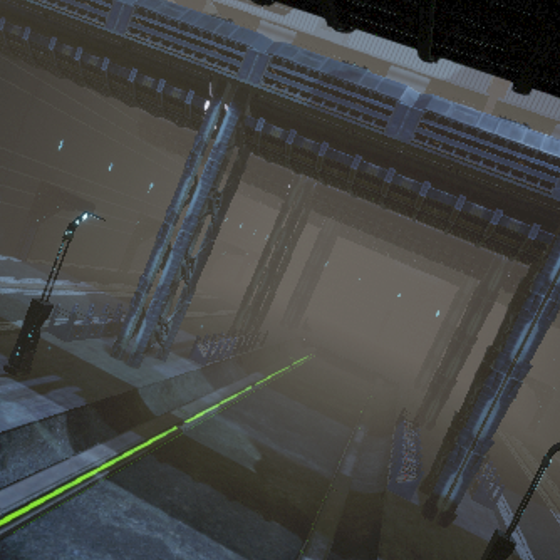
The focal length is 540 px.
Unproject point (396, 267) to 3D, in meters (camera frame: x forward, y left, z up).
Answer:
(77.31, -16.84, 1.57)

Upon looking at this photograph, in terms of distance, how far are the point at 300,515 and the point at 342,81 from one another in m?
15.4

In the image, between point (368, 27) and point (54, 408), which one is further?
point (54, 408)

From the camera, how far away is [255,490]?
18.2 m

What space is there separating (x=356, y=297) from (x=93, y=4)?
60.6 metres

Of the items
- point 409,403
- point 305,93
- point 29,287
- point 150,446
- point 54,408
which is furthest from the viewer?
point 409,403

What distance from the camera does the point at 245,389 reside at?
2882cm

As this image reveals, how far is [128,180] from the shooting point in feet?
135

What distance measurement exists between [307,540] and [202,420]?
27.5 ft

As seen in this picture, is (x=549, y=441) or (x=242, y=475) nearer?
(x=242, y=475)

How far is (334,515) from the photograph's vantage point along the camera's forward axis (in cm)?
1713

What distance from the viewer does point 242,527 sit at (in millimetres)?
15543

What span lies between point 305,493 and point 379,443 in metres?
10.1

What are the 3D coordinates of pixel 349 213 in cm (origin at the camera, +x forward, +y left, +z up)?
(3570, -462, 424)

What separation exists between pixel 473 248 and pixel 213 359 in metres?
17.3

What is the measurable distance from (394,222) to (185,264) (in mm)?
15746

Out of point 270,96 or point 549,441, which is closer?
point 270,96

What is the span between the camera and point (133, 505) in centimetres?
1440

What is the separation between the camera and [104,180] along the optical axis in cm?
3853

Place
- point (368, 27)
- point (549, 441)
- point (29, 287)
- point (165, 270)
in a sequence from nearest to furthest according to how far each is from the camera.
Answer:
point (368, 27), point (165, 270), point (29, 287), point (549, 441)

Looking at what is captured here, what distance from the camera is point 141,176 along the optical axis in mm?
42703

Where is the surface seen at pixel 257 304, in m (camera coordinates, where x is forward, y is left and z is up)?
(36.43, 1.50, -1.76)

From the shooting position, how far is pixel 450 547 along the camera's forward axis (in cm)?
1749
